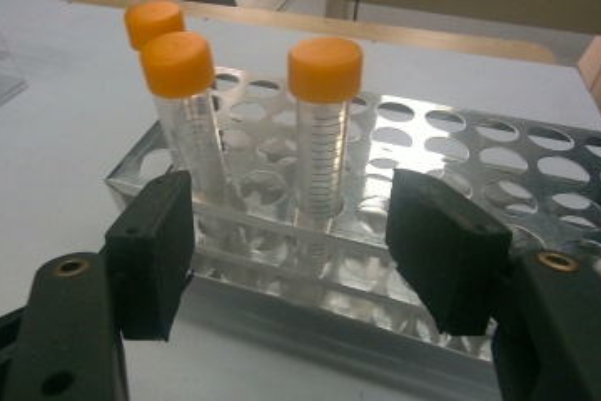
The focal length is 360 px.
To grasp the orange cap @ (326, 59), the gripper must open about 1.9 cm.
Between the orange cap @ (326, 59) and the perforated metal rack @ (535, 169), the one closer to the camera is the orange cap.
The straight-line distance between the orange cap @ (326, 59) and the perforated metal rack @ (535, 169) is 11.4 cm.
